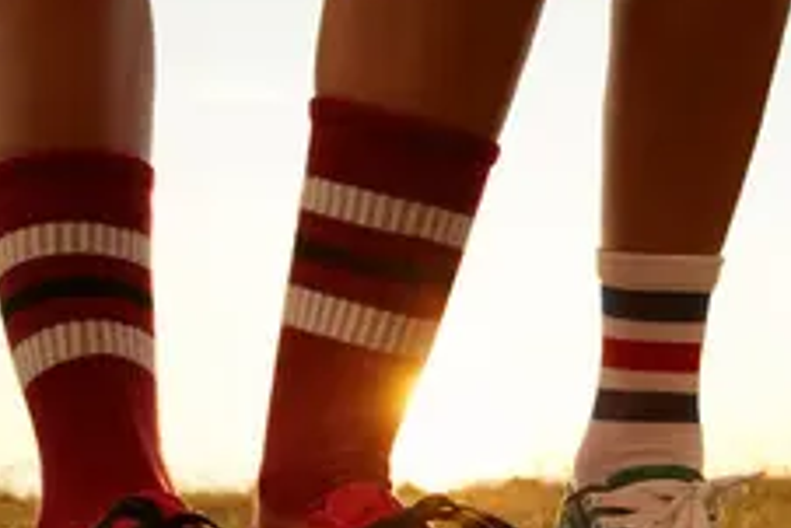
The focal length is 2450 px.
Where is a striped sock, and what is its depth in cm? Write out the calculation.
Pixel: (365, 291)
Opposite edges: (302, 512), (411, 120)
Size in pixels = √((411 − 302)² + (512 − 120)²) = 407 px
True size ≈ 20.6 cm
Distance from the camera = focal length × true size ÷ size in pixels = 2450 × 20.6 ÷ 407 = 124.0 cm
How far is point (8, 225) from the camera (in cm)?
129.0
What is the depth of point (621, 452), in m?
1.368
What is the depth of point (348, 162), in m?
1.229
